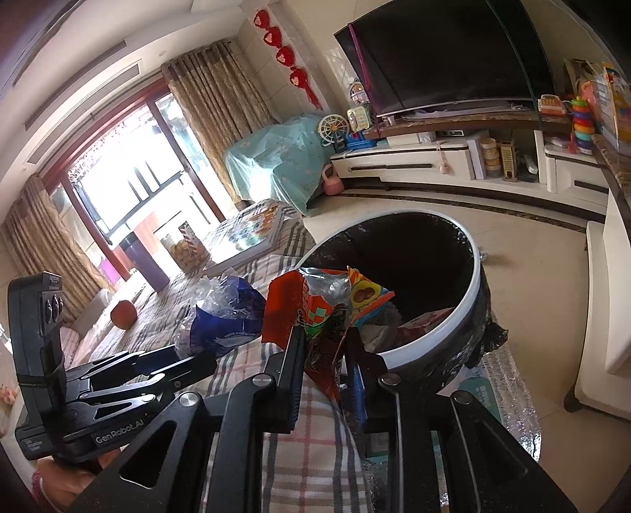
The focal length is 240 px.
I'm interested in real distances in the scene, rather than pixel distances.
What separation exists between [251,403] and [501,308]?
0.792 metres

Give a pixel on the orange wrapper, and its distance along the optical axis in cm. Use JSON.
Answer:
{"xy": [311, 308], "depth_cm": 11.8}

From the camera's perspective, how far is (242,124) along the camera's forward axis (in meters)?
2.270

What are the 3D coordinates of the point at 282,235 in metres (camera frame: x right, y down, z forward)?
(-0.074, -0.068, 0.460)

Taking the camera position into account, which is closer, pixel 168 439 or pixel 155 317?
pixel 168 439

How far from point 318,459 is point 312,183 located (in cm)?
190.3

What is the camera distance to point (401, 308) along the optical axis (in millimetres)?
322

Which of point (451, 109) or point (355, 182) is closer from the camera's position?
point (451, 109)

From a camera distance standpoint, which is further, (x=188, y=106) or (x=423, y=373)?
(x=188, y=106)

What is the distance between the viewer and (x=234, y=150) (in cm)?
212.1

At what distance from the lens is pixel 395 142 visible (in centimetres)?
129.0

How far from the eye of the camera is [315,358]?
4.76 inches

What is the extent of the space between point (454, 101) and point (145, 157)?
161.35 inches

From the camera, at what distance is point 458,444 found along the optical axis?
0.154ft

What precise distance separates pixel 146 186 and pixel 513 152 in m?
4.453

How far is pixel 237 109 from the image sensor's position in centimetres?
216.8

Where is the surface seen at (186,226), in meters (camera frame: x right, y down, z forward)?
(-0.345, -0.114, 0.552)

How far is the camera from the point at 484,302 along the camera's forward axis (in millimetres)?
152
